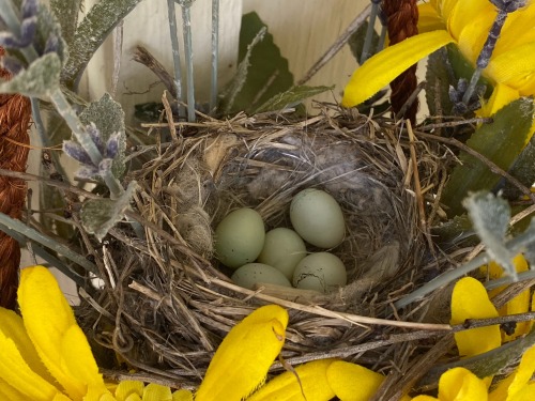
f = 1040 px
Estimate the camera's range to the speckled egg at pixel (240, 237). 30.0 cm
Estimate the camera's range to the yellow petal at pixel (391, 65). 25.9 cm
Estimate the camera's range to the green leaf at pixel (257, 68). 32.5 cm
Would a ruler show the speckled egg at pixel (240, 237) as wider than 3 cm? Nope
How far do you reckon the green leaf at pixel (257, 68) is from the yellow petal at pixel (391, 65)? 7.4 cm
